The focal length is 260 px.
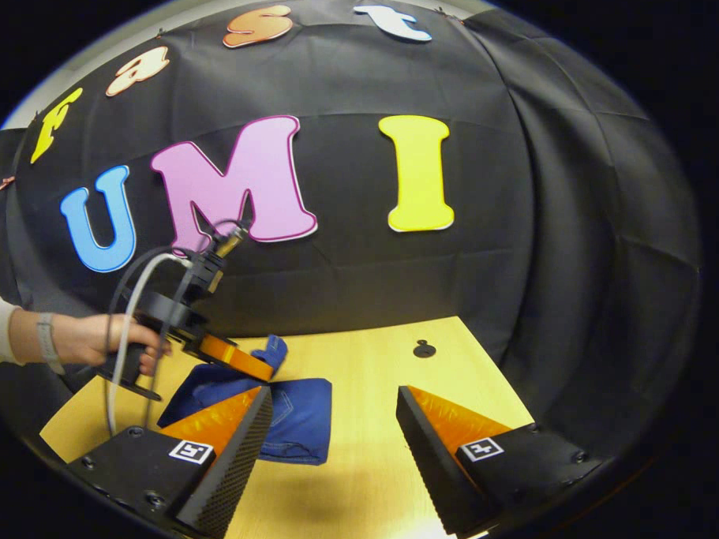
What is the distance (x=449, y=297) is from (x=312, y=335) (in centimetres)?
37.8

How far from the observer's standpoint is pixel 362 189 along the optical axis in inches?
19.42

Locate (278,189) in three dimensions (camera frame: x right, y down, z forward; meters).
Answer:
(-0.162, -0.188, 0.475)

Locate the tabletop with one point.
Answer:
(364, 478)

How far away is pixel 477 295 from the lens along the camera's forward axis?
0.61 metres

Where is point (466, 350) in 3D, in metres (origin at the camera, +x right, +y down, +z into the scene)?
(0.245, 0.201, 0.507)

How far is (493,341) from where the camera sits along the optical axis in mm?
686

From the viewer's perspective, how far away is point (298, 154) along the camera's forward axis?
45.4 cm

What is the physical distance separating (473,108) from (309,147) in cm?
42.0

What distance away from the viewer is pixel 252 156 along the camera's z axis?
44.2cm

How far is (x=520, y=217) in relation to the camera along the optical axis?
1.782 feet

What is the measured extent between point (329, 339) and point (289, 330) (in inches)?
4.35

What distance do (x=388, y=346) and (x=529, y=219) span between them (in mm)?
521

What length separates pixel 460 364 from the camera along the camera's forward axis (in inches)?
18.44

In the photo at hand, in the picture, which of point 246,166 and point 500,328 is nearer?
point 246,166

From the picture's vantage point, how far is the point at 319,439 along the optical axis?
1.015ft

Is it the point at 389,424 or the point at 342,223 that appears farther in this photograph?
the point at 342,223

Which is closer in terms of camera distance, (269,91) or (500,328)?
(269,91)
